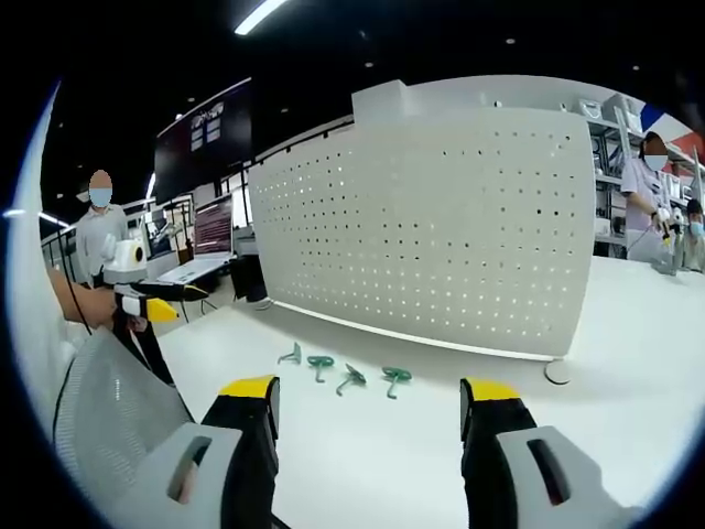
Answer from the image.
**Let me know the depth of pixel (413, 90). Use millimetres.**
About 2261mm.

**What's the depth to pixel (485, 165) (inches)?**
About 10.1in.

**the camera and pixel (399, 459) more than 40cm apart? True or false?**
False.

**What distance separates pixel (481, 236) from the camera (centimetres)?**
About 29.1cm.

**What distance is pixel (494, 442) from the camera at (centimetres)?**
About 5.3cm.

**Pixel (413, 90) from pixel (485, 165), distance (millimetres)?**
About 2974mm.

